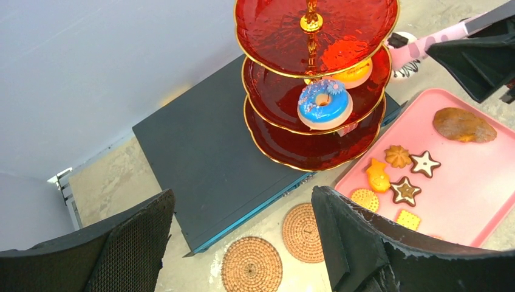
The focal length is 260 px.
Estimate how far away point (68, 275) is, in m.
0.064
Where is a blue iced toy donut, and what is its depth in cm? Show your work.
Position in the image: (324, 109)
Edges: (298, 104), (352, 104)
Size in the image = 352 - 298 = 54 px
Real size ≈ 6.7 cm
Depth = focal length * real size / size in the image = 260 * 6.7 / 54 = 32.3 cm
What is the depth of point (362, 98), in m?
0.336
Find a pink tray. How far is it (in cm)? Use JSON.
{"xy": [466, 199], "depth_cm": 43.0}
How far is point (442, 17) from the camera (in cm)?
55.4
